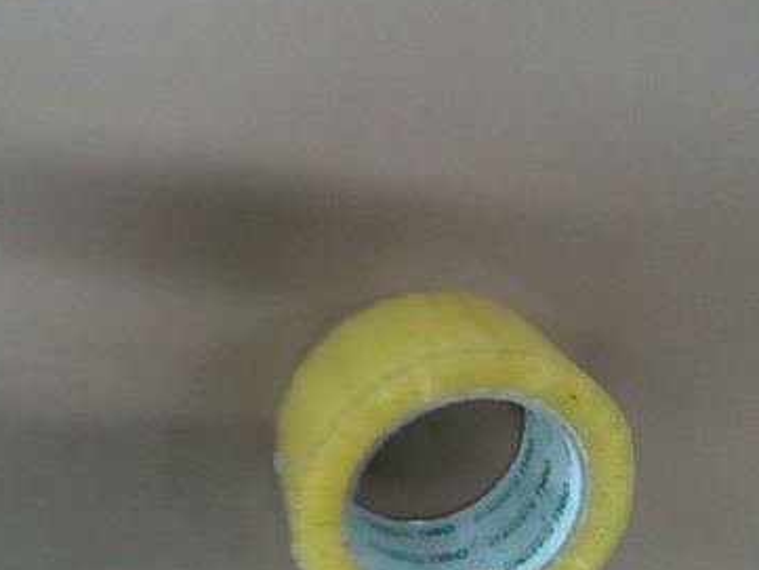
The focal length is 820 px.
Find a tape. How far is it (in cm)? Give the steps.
Position in the image: (415, 354)
Edges: (291, 520), (614, 405)
Span in the image = √((614 − 291)² + (520 − 405)²) = 343 px
Actual span ≈ 10.2 cm
Distance from the camera = focal length × actual span / span in the image = 820 × 10.2 / 343 = 24.4 cm
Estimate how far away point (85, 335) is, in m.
0.27
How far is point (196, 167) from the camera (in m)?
0.25
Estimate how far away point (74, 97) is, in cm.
24.3
